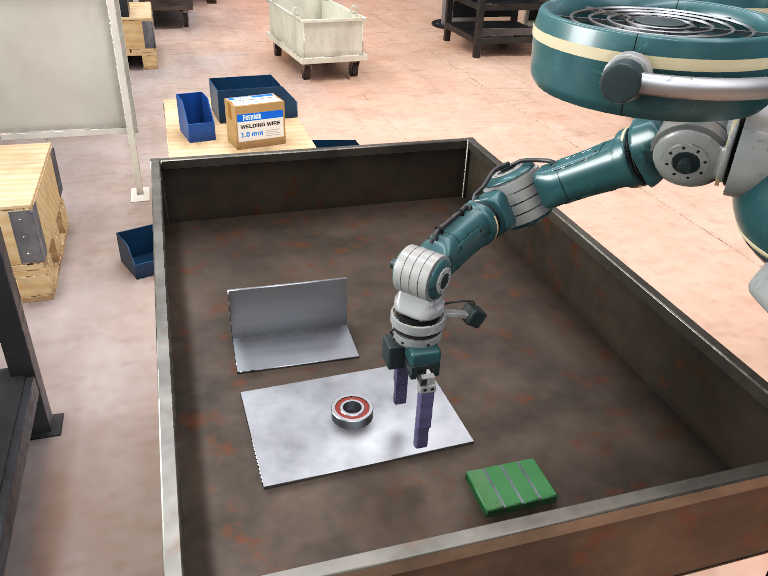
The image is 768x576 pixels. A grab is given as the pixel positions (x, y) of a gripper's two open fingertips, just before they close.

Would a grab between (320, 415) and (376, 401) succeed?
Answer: Yes

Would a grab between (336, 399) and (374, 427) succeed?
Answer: Yes

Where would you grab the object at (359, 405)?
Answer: [[324, 414], [379, 414]]

